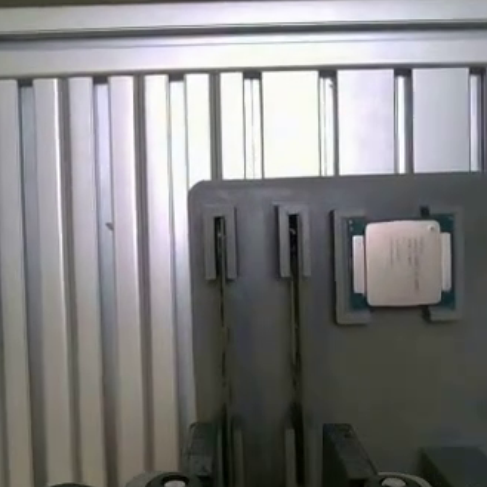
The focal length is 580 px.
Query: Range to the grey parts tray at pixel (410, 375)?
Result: About 12.0 inches.
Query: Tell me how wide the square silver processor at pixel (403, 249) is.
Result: About 1.5 inches.
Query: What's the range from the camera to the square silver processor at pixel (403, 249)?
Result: About 11.3 inches.
